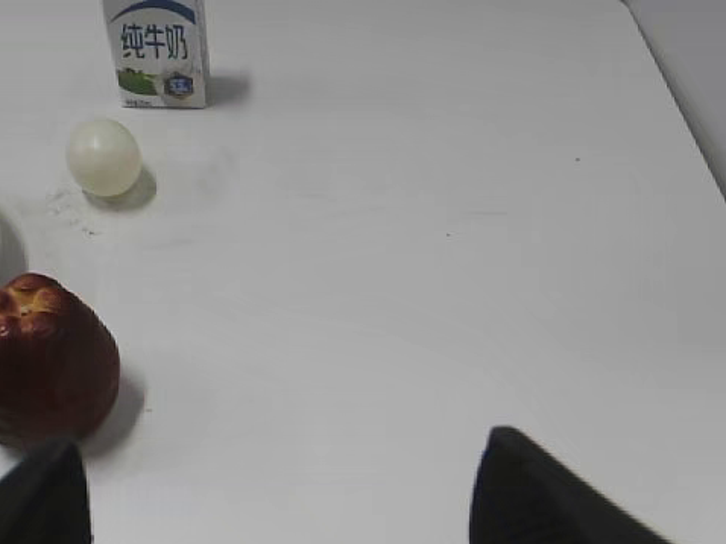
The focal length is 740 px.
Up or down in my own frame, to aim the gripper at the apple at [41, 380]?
down
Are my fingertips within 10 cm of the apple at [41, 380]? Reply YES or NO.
NO
